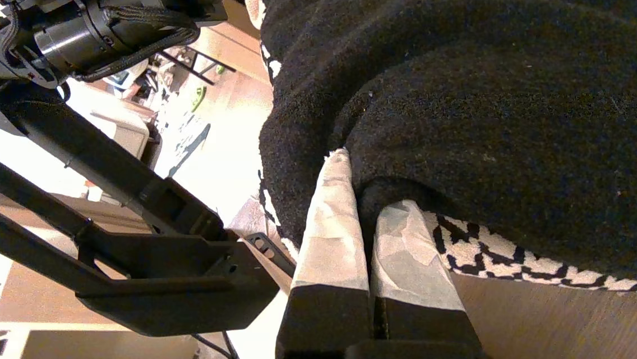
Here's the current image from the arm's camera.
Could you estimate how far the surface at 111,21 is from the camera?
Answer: 0.300 m
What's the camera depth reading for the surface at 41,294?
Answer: 1.128 m
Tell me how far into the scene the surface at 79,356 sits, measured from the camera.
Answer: 1.106 m
